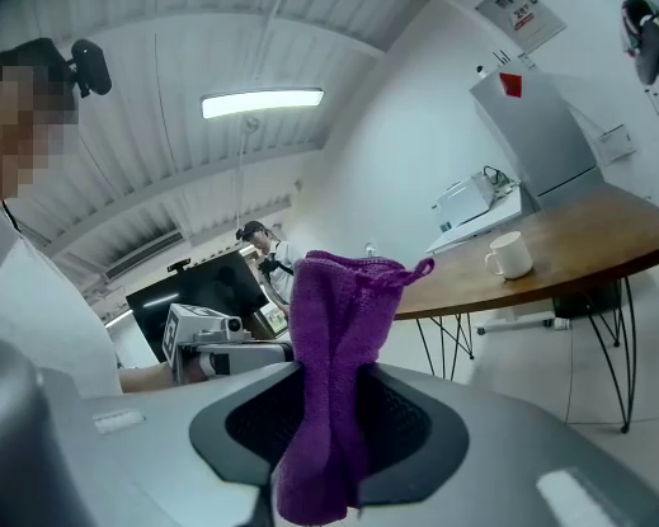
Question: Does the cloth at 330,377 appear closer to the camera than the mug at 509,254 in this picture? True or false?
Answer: True

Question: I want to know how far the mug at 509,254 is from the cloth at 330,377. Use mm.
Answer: 514 mm

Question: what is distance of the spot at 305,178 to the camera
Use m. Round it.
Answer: 3.83 m

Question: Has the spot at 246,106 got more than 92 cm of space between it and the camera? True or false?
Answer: True

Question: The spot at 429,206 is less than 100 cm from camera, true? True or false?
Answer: False

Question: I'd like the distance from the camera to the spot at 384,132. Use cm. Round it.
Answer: 216 cm

